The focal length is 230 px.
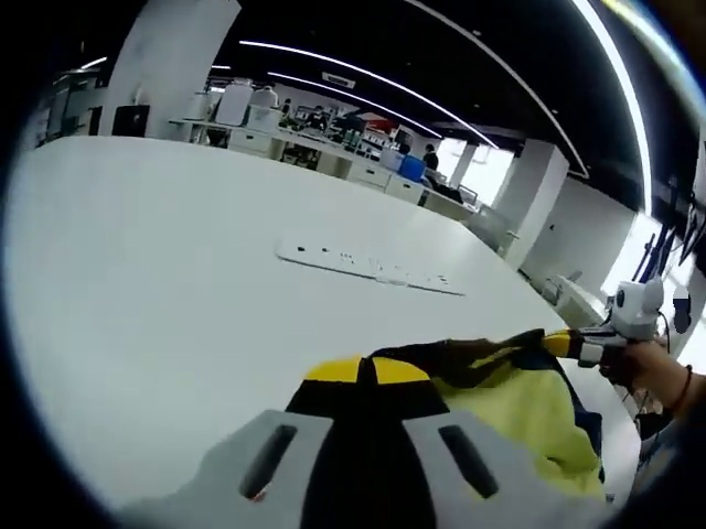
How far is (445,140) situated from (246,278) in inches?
272.99

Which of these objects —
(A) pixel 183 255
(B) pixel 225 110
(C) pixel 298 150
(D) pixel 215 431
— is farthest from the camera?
(C) pixel 298 150

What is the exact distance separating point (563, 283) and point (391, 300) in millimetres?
2238

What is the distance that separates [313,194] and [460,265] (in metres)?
0.353

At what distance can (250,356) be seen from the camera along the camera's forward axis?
137 mm

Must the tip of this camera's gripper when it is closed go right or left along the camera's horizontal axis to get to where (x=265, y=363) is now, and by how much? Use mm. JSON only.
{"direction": "left", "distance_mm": 64}

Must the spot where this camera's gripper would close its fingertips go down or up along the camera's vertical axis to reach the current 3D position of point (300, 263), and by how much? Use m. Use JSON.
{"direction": "up", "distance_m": 0.046}

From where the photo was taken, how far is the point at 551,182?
2.962 metres

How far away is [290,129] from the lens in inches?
164.46

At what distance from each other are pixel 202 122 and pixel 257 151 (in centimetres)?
68.9

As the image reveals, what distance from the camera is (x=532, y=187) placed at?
3.125 metres

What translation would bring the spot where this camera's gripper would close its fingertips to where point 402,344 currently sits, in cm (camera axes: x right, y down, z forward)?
(3.8, 2.7, 8.0)

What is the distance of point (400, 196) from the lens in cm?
226.9

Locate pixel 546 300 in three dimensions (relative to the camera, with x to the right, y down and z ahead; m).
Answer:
(2.142, 0.469, 2.078)

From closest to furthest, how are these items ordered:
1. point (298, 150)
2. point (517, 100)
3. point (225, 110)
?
point (225, 110) < point (517, 100) < point (298, 150)

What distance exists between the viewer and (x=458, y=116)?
4.232 meters

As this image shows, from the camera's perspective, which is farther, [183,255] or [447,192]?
[447,192]

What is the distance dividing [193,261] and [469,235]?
0.838 meters

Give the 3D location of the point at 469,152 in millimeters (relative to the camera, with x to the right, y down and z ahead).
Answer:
(2733, -2777, 5118)

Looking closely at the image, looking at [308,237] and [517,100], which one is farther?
[517,100]

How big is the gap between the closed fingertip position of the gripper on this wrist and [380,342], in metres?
0.078

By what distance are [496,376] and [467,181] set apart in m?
5.894

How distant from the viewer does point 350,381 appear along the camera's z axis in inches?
3.28

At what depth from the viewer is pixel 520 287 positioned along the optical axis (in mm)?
516

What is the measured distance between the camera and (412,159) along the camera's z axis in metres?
2.250

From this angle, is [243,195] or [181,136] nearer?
[243,195]

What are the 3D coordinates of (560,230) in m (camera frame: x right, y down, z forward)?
(3.834, -0.570, 3.290)
